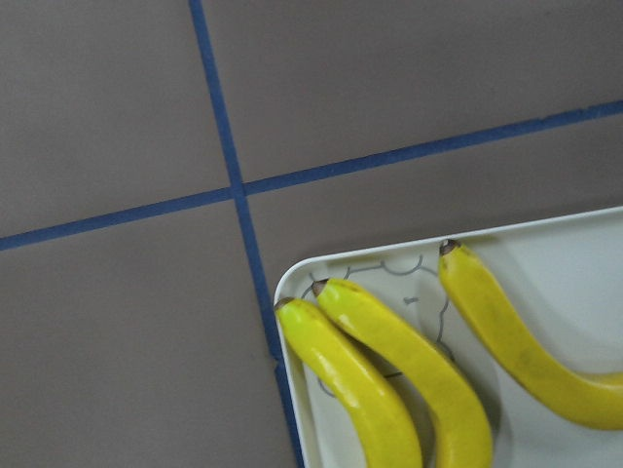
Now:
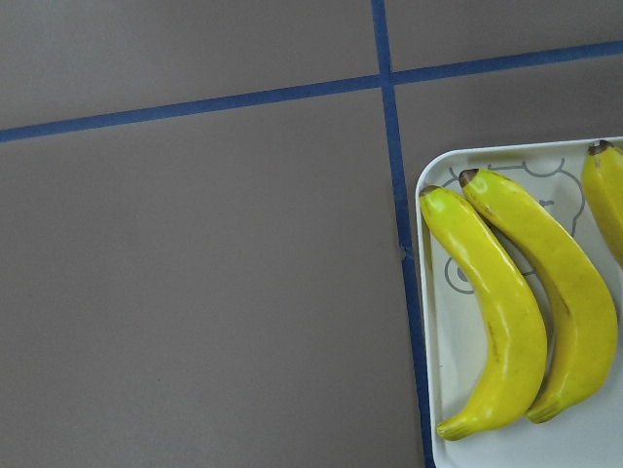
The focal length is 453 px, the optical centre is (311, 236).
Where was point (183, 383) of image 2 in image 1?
out of view
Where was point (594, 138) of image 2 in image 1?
[445, 236]
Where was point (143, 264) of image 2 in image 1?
[12, 399]
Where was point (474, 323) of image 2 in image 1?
[352, 429]
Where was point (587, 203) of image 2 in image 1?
[449, 298]
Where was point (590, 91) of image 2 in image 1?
[440, 184]
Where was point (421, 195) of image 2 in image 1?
[277, 308]
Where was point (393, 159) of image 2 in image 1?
[254, 269]
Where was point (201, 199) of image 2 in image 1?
[65, 327]
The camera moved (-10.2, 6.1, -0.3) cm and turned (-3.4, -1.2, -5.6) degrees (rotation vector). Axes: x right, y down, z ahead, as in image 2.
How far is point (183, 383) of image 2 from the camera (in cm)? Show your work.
In image 1: out of view, so can't triangulate
Depth by eye ≈ 37.2 cm
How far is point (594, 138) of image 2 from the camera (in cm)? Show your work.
In image 1: (445, 236)
Lens distortion: small
Without the rotation = (445, 236) rotated by (3.4, 1.2, 5.6) degrees = (456, 223)
Disparity in x = 456 - 594 = -138 px
Pixels from centre = 456 - 311 = 145 px
Depth = (focal length × move right - pixels from centre × move ahead) / disparity = (453 × (-10.2) - 145 × (-0.3)) / (-138) = (-4620.6 - (-43.5)) / (-138) = -4577.1 / (-138) = 33.2 cm
